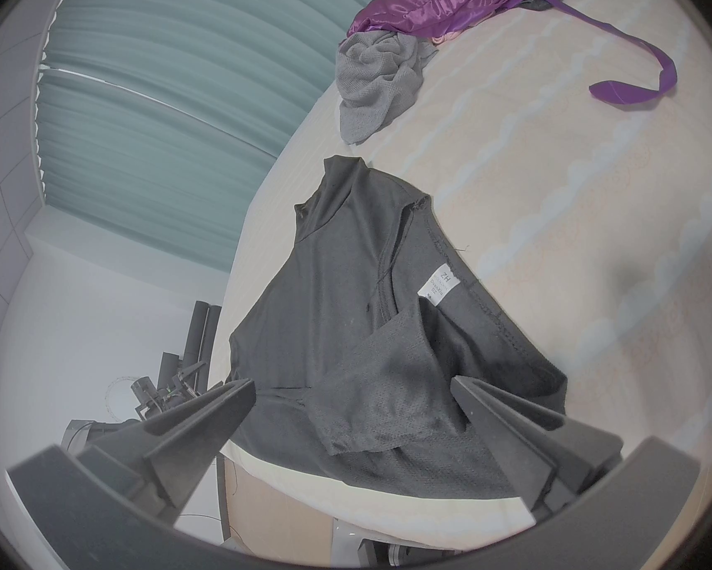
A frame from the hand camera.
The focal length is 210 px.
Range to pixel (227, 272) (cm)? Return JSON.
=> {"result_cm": 253.8}
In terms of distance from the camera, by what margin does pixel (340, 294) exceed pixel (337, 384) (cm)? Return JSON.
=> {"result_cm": 6.5}
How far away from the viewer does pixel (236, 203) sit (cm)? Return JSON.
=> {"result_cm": 172.6}
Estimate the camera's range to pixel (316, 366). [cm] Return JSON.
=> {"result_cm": 22.6}
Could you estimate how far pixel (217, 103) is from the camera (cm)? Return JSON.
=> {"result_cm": 99.2}
